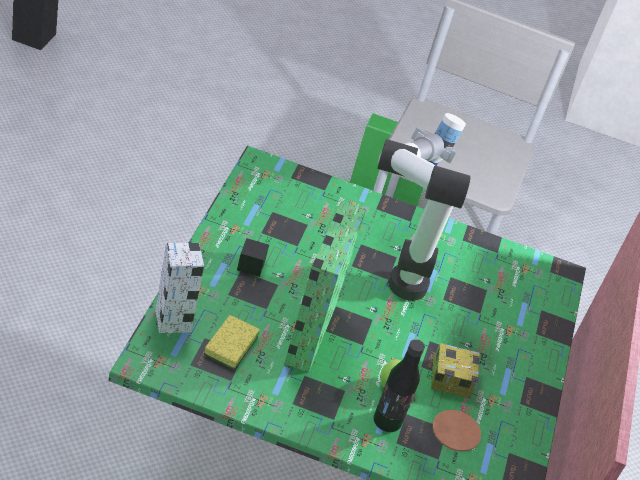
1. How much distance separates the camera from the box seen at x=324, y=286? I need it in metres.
2.27 meters, roughly.
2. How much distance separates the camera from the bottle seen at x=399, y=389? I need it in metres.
2.28 meters, roughly.
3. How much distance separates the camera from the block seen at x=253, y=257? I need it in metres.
2.58 meters, roughly.
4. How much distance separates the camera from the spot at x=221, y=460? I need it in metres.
3.28 meters, roughly.
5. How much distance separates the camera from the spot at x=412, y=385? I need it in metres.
2.28 meters, roughly.
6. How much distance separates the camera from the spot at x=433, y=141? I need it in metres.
2.76 meters, roughly.
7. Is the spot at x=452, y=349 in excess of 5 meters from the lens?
nope
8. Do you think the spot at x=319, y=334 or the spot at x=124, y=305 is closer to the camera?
That would be the spot at x=319, y=334.
